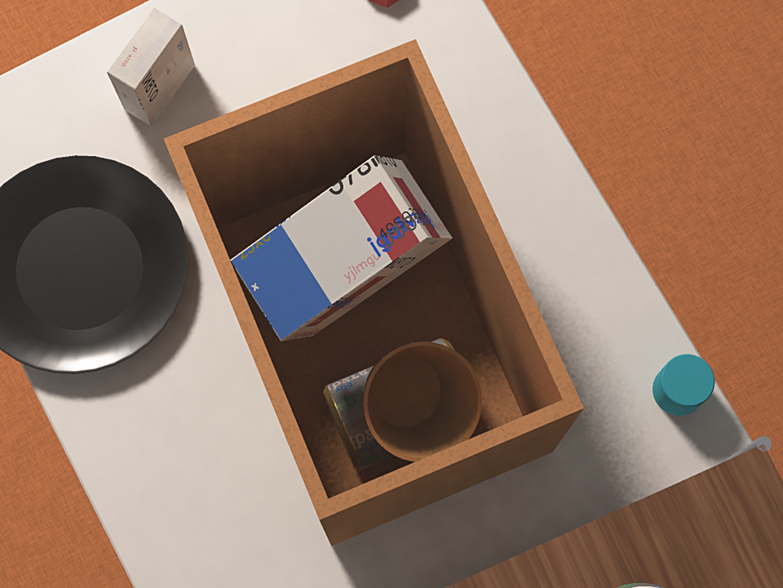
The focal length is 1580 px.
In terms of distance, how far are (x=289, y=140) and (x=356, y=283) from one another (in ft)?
0.585

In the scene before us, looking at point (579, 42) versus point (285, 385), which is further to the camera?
point (579, 42)

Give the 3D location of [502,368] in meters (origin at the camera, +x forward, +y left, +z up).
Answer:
(1.328, -0.093, -0.063)

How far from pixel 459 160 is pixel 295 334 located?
173mm

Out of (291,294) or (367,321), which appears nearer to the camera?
(291,294)

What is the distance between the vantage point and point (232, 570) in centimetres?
129.3

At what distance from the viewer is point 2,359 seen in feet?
7.266

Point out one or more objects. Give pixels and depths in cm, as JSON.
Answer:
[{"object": "plate", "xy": [86, 264], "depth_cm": 135.0}]

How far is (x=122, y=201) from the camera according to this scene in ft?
4.454

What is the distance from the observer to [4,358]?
7.267ft

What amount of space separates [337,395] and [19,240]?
1.049 ft

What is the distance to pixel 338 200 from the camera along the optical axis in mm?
1103

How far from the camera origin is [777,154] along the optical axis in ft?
7.499

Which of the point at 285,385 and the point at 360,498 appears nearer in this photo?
the point at 360,498

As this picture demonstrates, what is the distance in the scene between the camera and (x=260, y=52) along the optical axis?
1400 millimetres

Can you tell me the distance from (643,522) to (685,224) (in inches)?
48.88

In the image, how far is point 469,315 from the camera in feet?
4.397

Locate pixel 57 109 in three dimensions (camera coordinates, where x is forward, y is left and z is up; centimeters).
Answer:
(138.8, 29.4, 16.2)
